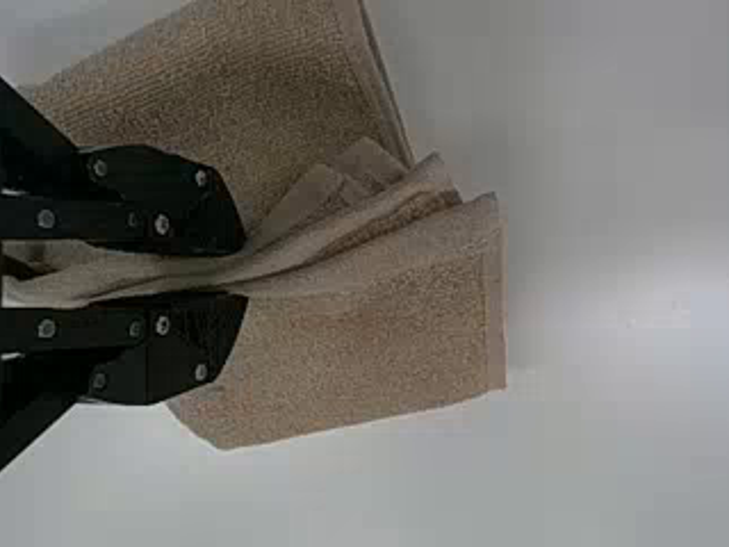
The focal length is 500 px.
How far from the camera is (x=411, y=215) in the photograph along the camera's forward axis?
0.201 metres

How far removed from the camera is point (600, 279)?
0.927 ft

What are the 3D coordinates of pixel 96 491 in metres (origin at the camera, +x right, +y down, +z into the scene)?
(-0.191, 0.157, 0.376)

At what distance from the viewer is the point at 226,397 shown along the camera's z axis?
0.890 feet

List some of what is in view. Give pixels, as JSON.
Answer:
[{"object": "towel", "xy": [381, 352]}]

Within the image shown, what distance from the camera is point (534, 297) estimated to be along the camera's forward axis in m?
0.290

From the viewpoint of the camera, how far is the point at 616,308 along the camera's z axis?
29.2cm

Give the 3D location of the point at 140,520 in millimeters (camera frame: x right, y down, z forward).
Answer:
(-168, 187, 392)

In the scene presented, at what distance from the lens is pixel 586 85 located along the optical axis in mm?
232

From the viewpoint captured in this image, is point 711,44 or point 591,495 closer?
point 711,44

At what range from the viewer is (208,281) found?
0.199 meters

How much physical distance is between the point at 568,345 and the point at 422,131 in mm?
166

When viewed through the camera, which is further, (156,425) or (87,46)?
(156,425)

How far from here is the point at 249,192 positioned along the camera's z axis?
23.8 cm

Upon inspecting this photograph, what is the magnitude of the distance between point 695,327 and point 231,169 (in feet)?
0.958

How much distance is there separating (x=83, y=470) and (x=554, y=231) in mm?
356

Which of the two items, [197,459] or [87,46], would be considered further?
[197,459]

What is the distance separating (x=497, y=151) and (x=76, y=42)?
228 millimetres
